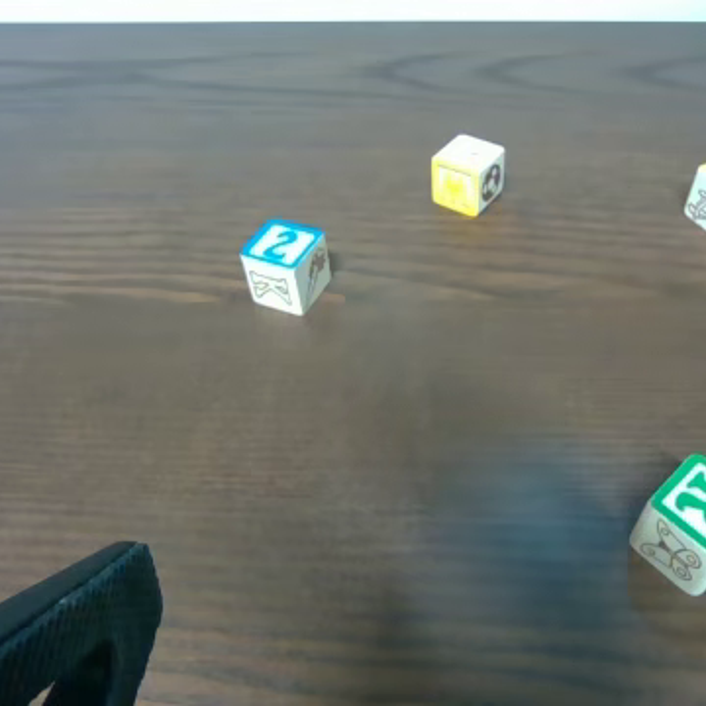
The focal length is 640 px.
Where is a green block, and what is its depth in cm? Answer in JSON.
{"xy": [699, 520], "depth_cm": 20.3}
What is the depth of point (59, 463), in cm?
25.0
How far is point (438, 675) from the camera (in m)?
0.20
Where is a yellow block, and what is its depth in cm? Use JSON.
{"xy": [463, 181], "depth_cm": 34.4}
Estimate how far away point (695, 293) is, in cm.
31.9
